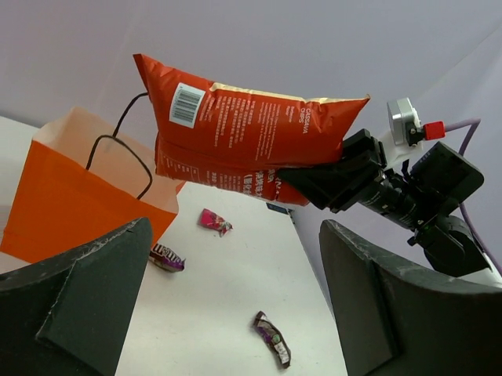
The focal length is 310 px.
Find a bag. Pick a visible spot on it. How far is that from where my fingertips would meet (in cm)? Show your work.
Where the fingertips would meet: pixel (234, 225), depth ≈ 14.9 cm
Bag: pixel (88, 182), depth ≈ 41.9 cm
Ahead = object depth - fingertip depth = 41.9 - 14.9 = 27.0 cm
Right of the fingertips ≈ -20.9 cm
Down from the fingertips ≈ -2.9 cm
Straight-line distance = √(ahead² + right² + down²) = √(27.0² + (-20.9)² + (-2.9)²) = 34.3 cm
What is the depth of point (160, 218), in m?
0.451
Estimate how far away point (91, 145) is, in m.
0.479
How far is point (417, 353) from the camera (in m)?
0.068
